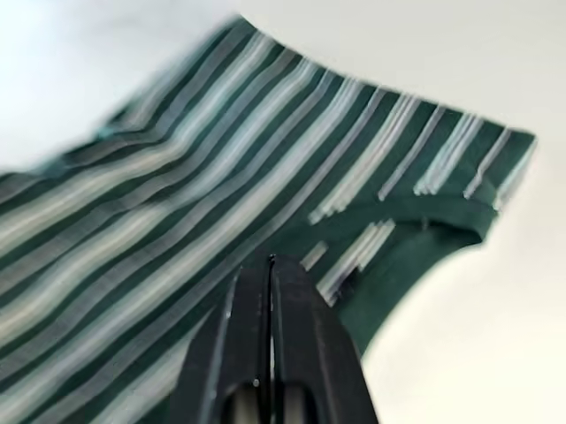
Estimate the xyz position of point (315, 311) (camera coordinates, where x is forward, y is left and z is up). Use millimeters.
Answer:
(63, -8, -19)

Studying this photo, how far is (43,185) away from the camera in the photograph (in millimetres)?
209

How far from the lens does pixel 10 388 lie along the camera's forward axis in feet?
0.50

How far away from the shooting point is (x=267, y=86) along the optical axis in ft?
0.77

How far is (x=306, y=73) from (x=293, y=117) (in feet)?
0.15

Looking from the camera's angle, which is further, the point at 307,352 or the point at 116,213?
the point at 116,213

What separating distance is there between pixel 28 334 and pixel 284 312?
7.53 inches

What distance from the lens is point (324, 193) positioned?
18.6 centimetres

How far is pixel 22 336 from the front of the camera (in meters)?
0.16

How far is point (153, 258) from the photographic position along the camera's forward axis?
0.577ft

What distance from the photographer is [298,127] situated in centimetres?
21.8

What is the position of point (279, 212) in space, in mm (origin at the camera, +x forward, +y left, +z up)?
(184, 1, 12)

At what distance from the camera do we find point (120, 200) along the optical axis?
0.20 m

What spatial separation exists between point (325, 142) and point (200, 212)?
10.8 cm

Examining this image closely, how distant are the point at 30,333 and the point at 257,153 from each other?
0.19m

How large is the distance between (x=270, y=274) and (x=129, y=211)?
0.16 m

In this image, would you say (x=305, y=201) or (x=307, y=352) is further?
(x=305, y=201)

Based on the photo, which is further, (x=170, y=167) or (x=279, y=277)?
(x=170, y=167)

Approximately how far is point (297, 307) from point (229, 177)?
0.16 metres

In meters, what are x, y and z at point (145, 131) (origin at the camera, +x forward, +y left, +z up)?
(0.244, 0.123, 0.090)

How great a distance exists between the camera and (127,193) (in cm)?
19.9
